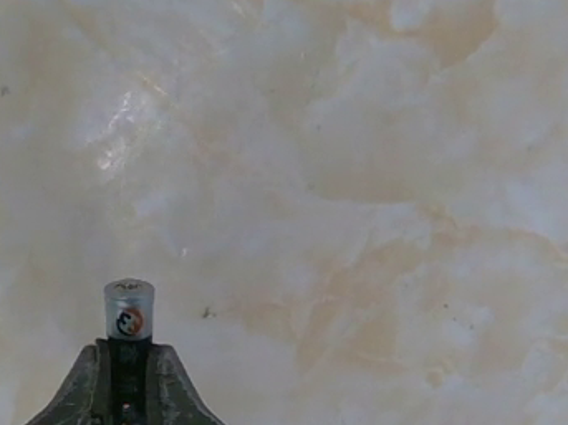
depth of pixel (x=550, y=199)
Use a full sentence.
=> Measured from the camera, pixel (x=550, y=199) is 8.3 inches away.
What distance separates pixel (x=520, y=164) from the camera? Use a full sentence.
=> The estimated depth of pixel (x=520, y=164) from the camera is 8.0 inches.
Does pixel (x=81, y=401) appear closer to the camera than pixel (x=563, y=204) in this picture?
=> Yes.
